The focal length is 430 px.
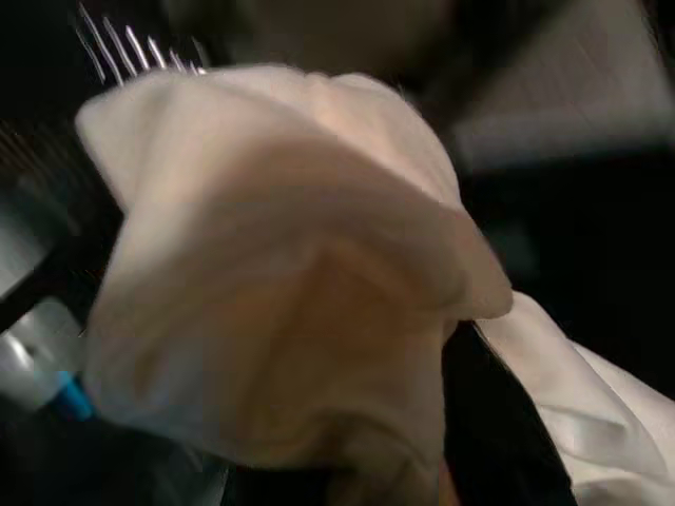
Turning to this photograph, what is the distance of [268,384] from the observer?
57mm

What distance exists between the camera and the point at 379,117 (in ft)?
0.249

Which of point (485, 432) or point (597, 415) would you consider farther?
point (597, 415)

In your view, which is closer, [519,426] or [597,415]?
[519,426]

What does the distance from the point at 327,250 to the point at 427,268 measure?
15mm

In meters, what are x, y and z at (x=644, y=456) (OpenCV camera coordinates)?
(0.070, 0.046, 0.097)

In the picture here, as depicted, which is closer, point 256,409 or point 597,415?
point 256,409

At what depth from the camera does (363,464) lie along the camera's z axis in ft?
0.181

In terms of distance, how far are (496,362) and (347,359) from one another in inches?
0.94

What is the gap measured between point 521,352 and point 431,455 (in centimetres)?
5.4

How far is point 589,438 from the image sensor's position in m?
0.097

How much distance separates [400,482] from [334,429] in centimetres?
1.1

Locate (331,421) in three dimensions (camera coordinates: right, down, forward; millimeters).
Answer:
(-1, 21, 56)

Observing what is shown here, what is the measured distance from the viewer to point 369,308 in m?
0.060

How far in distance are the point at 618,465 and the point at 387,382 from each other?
0.255 feet

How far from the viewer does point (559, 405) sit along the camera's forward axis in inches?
3.81

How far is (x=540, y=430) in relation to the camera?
2.41 inches

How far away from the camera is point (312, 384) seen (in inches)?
2.24

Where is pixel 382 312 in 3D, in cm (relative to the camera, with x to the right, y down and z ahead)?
(0.6, 0.8, 6.0)

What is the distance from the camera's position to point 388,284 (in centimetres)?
6.0
